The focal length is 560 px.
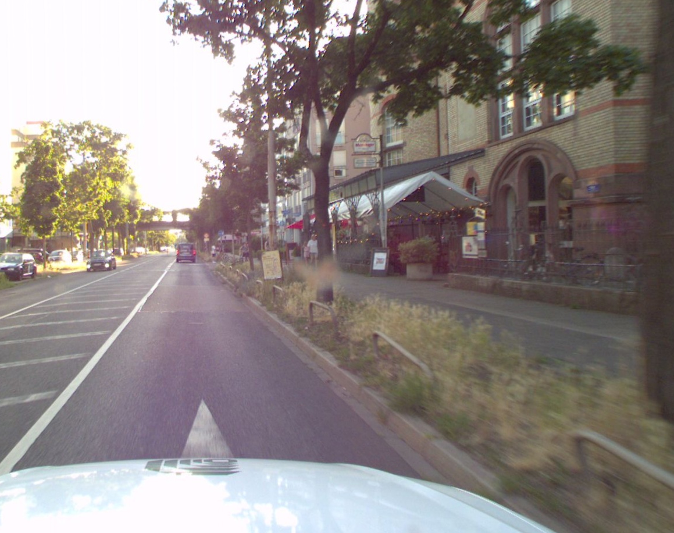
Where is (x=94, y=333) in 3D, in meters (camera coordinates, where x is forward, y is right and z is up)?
(9.38, -4.32, -1.21)

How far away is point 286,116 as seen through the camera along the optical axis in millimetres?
14232

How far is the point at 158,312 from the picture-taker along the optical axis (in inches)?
510

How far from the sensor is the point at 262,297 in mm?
15363

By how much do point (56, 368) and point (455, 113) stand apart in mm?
20460

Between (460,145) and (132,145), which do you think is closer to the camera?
(460,145)

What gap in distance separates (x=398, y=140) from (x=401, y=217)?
4592mm

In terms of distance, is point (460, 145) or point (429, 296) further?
point (460, 145)

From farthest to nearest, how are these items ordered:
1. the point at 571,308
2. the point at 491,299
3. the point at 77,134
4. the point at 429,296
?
the point at 77,134 > the point at 429,296 > the point at 491,299 > the point at 571,308

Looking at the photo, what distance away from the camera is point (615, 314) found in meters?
10.1

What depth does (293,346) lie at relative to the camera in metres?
8.88

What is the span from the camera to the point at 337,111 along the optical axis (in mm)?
11633

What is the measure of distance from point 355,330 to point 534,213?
18.7 meters

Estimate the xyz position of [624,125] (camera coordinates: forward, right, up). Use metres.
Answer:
(16.25, 6.70, 3.46)

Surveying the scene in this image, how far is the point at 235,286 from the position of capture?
19892mm

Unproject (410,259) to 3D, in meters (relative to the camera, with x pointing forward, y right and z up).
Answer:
(17.87, 1.91, 0.21)

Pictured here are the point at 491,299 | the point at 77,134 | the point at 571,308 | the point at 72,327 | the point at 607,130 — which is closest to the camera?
the point at 72,327

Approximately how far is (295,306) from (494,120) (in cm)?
1276

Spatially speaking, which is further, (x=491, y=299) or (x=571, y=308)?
(x=491, y=299)

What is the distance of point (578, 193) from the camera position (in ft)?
57.6

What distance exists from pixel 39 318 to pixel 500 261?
10158 mm

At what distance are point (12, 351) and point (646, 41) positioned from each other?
7.75m

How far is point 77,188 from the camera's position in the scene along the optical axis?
43472 millimetres
